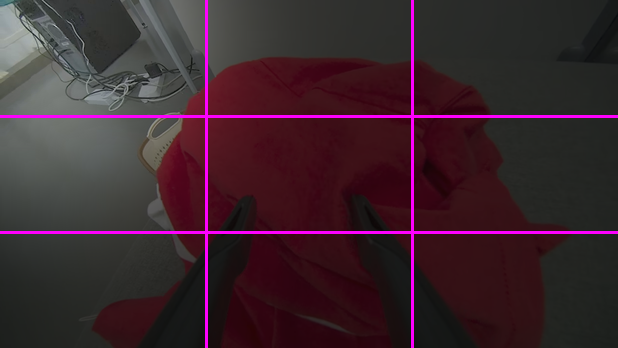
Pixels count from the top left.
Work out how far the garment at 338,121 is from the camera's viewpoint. Roughly 11.9 centimeters.
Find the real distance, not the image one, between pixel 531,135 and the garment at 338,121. Roughly 17.2 centimeters.
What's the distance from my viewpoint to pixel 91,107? Roughly 112.8 centimeters.
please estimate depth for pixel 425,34 Roughly 51.3 centimeters.
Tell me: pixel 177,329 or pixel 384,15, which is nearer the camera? Pixel 177,329.
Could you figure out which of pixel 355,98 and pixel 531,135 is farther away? Pixel 531,135.
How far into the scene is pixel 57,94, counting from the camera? Roughly 130.5 centimeters.
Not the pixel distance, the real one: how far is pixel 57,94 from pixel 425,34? Roughly 191.5 centimeters.
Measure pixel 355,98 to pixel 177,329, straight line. Roughly 12.8 centimeters.
